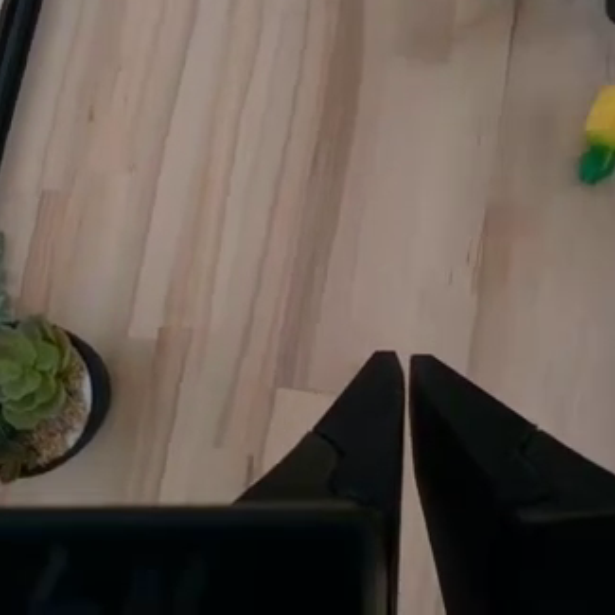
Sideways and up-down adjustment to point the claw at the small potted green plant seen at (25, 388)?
Left 213 millimetres, then down 138 millimetres
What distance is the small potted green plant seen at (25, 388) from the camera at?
Approx. 381 millimetres
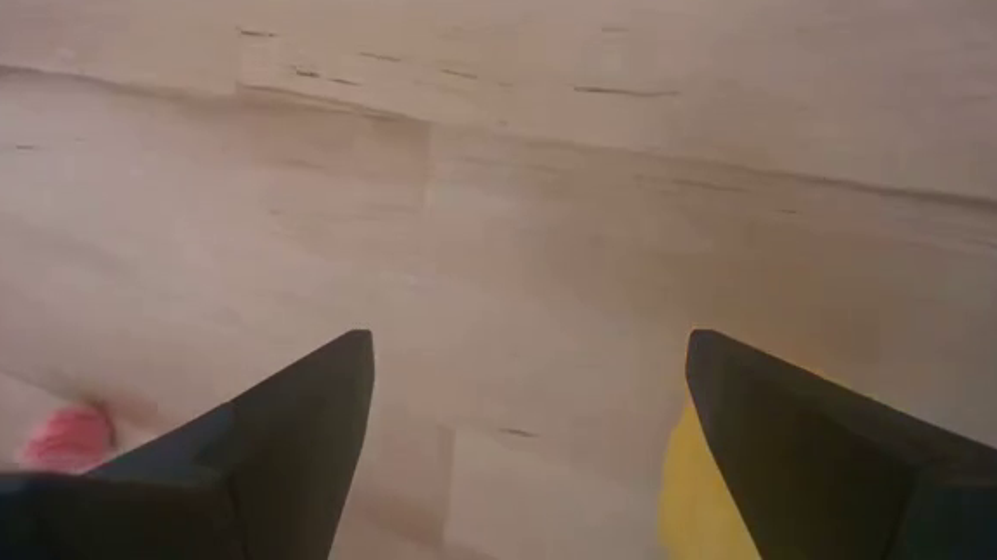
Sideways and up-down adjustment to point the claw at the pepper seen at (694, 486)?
Right 46 millimetres, then down 57 millimetres
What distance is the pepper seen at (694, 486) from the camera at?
Approx. 151 millimetres
